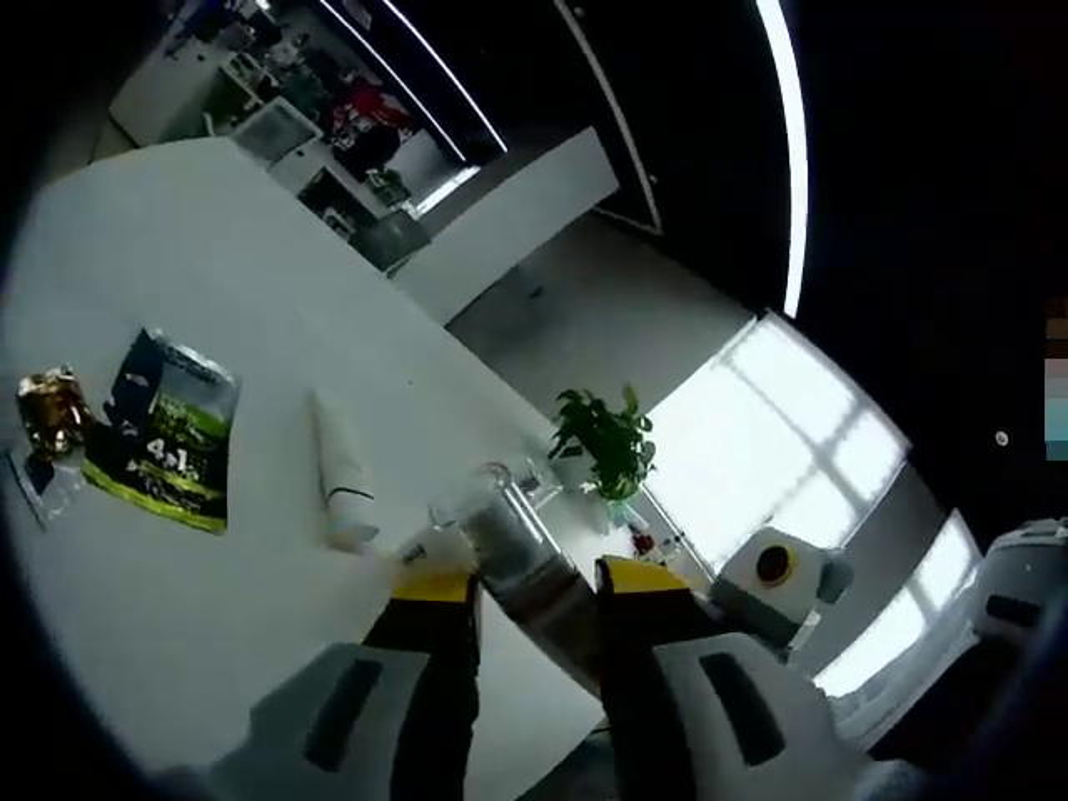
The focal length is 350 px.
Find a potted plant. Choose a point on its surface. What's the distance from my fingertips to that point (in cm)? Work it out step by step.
Where the fingertips would meet: pixel (534, 536), depth ≈ 12.4 cm
Potted plant: pixel (603, 441), depth ≈ 101.3 cm
Forward = object depth - fingertip depth = 101.3 - 12.4 = 88.9 cm
Right of the fingertips ≈ 18.3 cm
Down from the fingertips ≈ 6.8 cm
Straight-line distance = √(forward² + right² + down²) = √(88.9² + 18.3² + 6.8²) = 91.0 cm
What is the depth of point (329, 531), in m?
0.24
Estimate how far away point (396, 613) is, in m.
0.07
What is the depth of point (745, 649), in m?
0.05
